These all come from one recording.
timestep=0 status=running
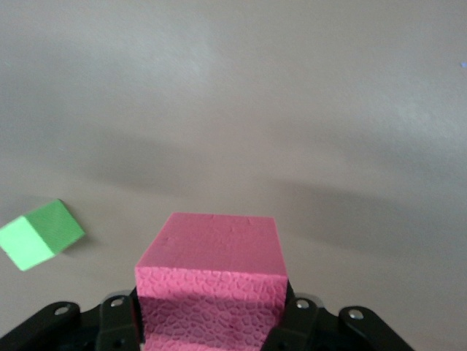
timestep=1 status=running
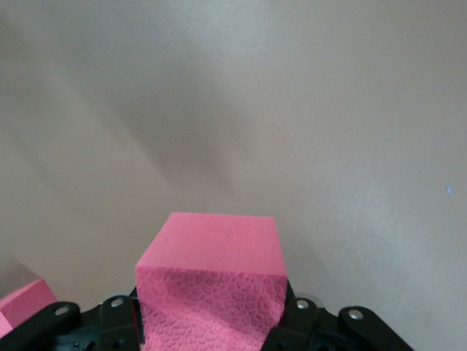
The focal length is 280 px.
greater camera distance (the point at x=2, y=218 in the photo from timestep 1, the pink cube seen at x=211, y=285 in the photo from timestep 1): The point at x=2, y=218 in the photo from timestep 1
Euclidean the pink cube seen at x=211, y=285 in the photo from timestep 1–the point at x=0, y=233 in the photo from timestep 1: 37 cm
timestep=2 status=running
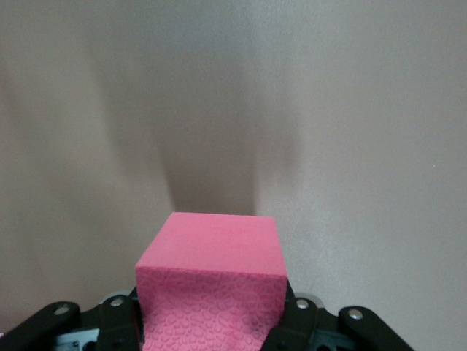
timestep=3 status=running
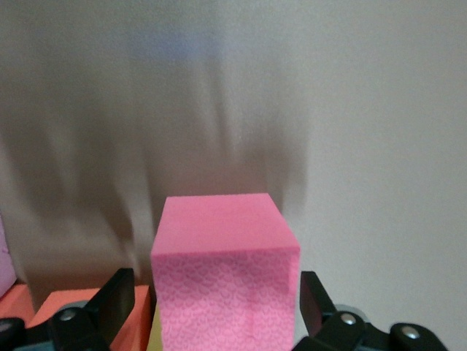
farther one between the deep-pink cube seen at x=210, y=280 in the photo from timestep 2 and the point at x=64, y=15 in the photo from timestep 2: The point at x=64, y=15 in the photo from timestep 2
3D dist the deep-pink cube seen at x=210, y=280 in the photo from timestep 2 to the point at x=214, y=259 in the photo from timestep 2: 1 cm
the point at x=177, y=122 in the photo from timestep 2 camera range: 22 cm
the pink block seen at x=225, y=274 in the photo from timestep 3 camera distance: 11 cm
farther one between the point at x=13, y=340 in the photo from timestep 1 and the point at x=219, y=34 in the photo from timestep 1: The point at x=219, y=34 in the photo from timestep 1
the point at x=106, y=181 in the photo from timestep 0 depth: 37 cm
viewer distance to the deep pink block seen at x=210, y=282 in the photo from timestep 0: 11 cm
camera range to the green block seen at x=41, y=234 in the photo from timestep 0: 34 cm
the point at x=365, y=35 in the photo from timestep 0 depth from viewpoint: 29 cm
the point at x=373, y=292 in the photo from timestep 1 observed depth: 30 cm
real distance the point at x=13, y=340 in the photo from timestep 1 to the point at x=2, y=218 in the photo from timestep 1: 34 cm
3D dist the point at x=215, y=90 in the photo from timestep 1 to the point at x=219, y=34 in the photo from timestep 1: 5 cm
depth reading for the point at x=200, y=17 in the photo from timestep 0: 31 cm
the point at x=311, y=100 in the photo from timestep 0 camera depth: 32 cm
